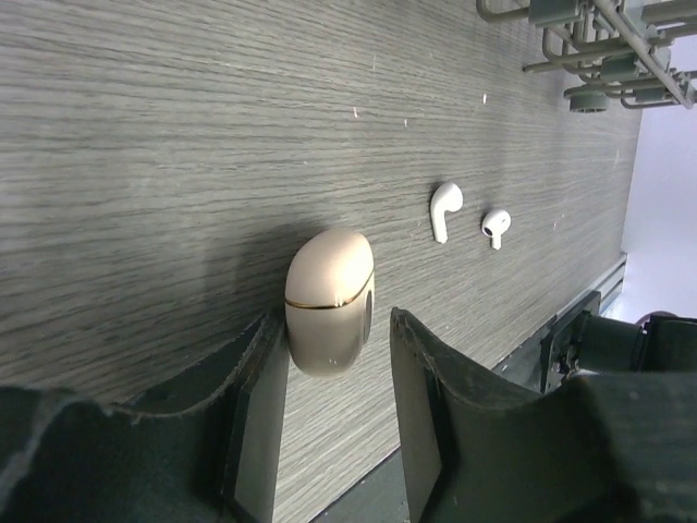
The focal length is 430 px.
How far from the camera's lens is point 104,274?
4.22 inches

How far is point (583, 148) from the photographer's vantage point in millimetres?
412

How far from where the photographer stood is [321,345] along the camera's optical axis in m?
0.127

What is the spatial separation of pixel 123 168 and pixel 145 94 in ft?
0.064

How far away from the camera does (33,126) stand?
0.300 ft

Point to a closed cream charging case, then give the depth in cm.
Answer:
(331, 300), 12.3 cm

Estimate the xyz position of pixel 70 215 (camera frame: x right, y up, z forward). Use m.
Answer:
(-0.066, 0.011, 0.099)

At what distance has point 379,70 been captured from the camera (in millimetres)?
172

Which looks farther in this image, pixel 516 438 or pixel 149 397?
pixel 149 397

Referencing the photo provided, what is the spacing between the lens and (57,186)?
96mm

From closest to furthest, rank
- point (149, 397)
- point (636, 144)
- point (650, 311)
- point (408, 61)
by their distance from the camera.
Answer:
1. point (149, 397)
2. point (408, 61)
3. point (636, 144)
4. point (650, 311)

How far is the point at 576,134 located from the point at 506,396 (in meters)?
0.392

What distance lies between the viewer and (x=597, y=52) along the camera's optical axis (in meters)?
0.191

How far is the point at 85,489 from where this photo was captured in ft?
0.123

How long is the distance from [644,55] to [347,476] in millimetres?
225

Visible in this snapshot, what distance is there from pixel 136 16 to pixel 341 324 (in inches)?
3.74

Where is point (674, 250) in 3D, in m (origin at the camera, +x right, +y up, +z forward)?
(0.503, 0.021, 0.654)
